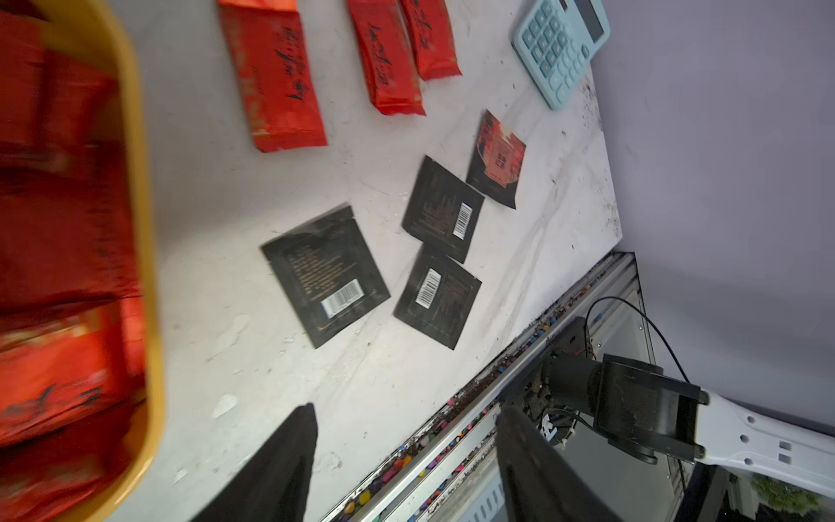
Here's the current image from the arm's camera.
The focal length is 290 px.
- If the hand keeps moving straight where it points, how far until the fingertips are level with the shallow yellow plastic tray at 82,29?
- Approximately 10.9cm.
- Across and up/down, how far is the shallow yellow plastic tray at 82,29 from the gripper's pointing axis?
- Left by 15.7cm, up by 11.6cm.
